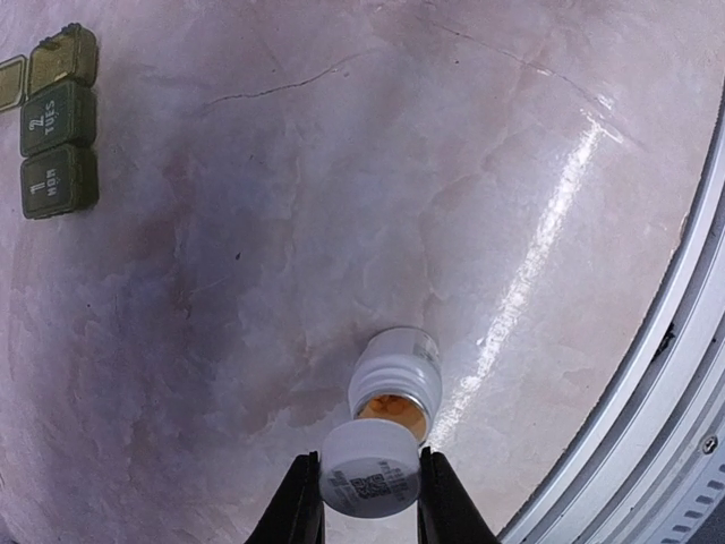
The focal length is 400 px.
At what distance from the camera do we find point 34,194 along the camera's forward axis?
0.443ft

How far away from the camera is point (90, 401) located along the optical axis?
0.583 feet

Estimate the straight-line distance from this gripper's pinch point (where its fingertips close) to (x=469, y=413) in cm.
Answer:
7.1

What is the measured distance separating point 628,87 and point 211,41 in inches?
6.75

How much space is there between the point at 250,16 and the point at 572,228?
0.501ft

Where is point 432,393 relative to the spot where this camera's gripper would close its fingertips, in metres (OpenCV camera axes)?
(0.019, -0.015, 0.020)

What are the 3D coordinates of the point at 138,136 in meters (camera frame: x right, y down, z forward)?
(-0.099, -0.060, 0.151)

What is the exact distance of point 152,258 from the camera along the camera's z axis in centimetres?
15.8

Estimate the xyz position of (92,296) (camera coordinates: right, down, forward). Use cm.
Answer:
(-13.4, 1.2, 16.6)

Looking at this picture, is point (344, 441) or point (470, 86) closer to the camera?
point (344, 441)

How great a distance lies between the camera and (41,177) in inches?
5.24

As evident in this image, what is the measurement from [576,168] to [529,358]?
0.246 ft

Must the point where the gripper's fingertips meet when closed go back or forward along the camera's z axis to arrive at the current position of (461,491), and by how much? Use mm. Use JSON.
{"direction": "back", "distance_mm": 21}

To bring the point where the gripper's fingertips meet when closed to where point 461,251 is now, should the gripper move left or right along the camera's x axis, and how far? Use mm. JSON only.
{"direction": "right", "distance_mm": 34}

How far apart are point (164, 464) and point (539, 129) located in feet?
0.764

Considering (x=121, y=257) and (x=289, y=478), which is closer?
(x=289, y=478)

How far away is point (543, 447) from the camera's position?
15.0cm

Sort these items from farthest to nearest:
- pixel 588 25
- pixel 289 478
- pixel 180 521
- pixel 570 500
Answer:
pixel 180 521
pixel 570 500
pixel 588 25
pixel 289 478

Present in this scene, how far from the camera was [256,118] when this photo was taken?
0.144 metres

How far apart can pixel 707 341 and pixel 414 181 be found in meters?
0.151

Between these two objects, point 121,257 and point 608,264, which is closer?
point 608,264

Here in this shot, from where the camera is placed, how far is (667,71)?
0.389 ft

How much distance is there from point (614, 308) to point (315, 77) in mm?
147

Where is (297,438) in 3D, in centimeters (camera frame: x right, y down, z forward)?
(-2.9, 7.2, 16.3)

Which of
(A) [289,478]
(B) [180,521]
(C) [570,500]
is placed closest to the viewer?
(A) [289,478]

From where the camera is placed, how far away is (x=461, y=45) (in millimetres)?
130

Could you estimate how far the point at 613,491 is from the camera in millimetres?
148
